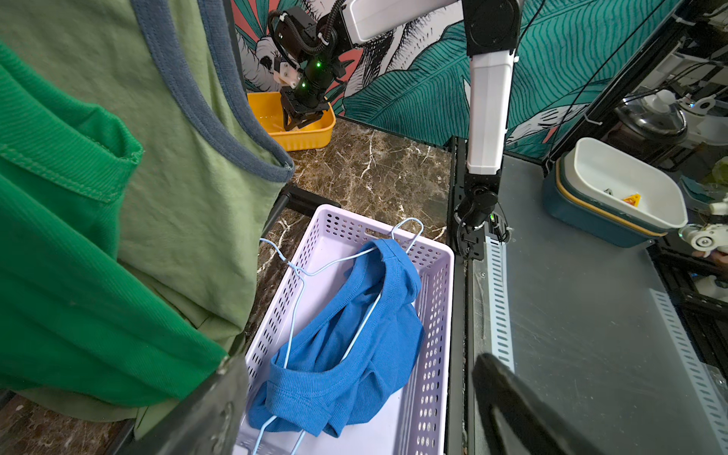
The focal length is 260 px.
- Robot, is the basket located at [405, 430] under 20 cm from your finger tips?
- no
